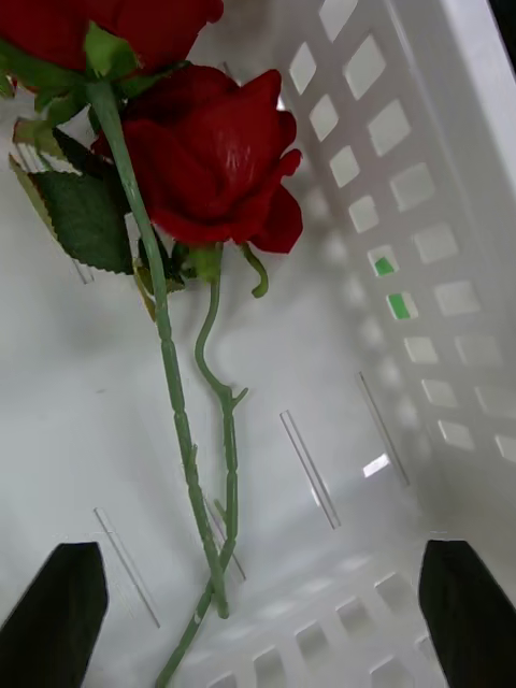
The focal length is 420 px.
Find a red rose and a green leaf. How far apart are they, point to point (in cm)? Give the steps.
Red rose: pixel (198, 156), depth ≈ 15.1 cm
Green leaf: pixel (85, 218), depth ≈ 15.8 cm
Offset in the image plane ≈ 4.8 cm
Depth offset = 15.8 - 15.1 = 0.7 cm
Total distance = sqrt(offset in the image plane^2 + depth offset^2) = sqrt(4.8^2 + 0.7^2) = 4.9 cm
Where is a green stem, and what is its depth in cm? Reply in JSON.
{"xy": [102, 99], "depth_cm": 13.6}
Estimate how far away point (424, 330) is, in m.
0.207
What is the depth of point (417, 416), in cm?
23.8
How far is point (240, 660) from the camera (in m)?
0.221
